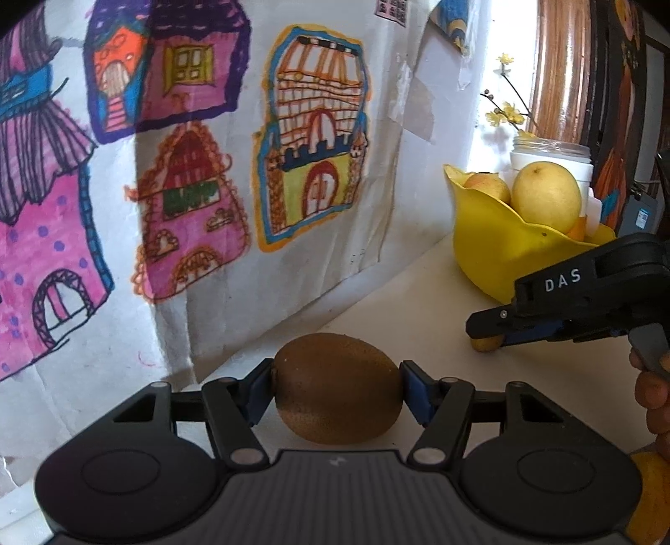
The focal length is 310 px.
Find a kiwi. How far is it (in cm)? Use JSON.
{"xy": [338, 388], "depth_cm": 11.8}
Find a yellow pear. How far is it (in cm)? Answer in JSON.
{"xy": [545, 192], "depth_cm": 16.6}
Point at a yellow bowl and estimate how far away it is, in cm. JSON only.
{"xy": [498, 248], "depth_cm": 22.6}
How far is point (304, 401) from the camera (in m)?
0.118
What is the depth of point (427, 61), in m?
0.192
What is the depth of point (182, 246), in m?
0.097
